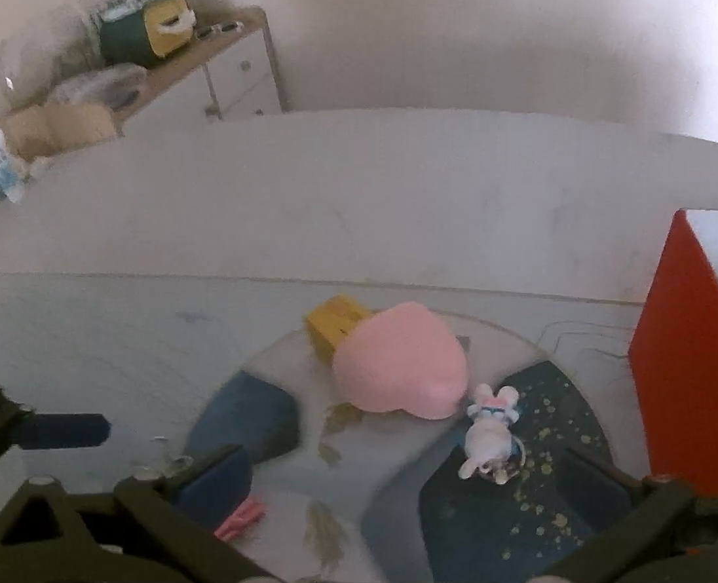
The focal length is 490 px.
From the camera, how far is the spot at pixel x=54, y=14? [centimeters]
72.1 cm
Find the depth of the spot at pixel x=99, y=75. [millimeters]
669 mm
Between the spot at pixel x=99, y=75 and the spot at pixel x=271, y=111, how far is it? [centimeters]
50.2 cm
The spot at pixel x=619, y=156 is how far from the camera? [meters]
0.402 m
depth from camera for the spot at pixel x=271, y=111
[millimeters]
1117 mm
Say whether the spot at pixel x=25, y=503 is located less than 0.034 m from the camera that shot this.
no
